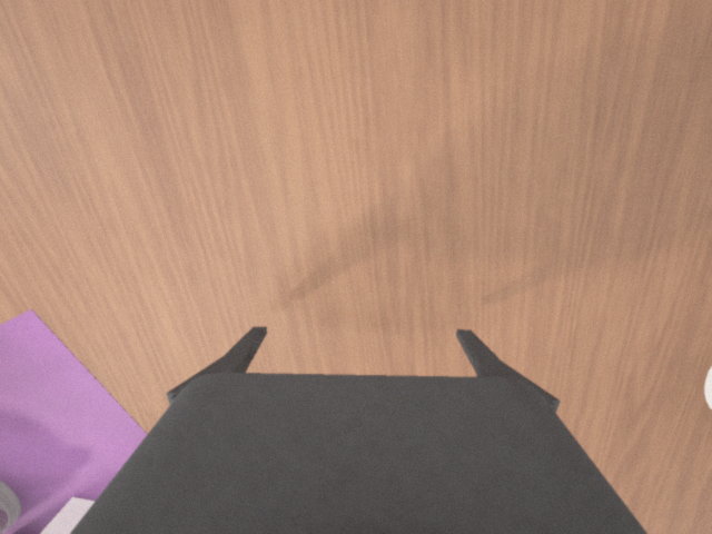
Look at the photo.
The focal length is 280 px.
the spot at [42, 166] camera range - 5.5 inches.
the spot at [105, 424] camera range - 7.8 inches.
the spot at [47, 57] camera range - 4.9 inches.
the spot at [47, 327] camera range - 6.8 inches.
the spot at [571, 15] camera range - 4.5 inches.
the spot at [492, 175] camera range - 5.3 inches.
